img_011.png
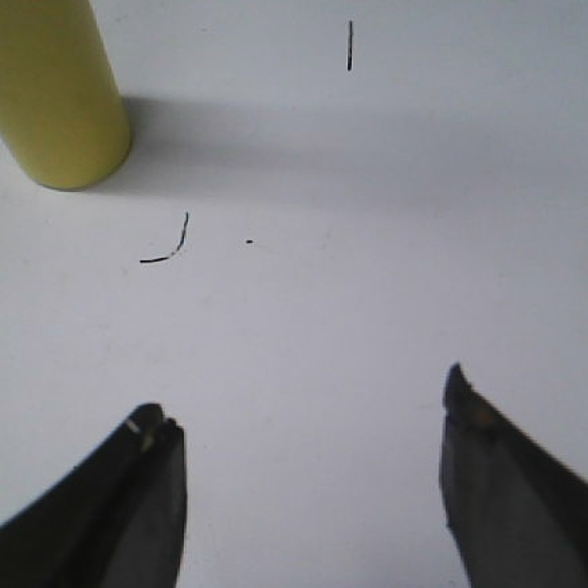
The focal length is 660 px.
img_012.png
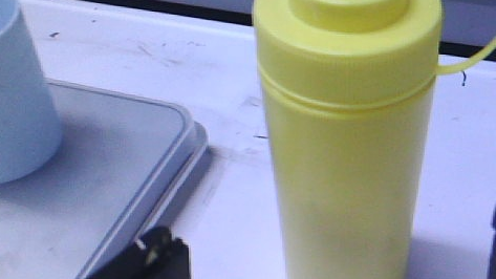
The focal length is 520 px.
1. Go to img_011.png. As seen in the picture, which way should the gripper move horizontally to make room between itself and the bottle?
right
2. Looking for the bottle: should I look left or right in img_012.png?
right
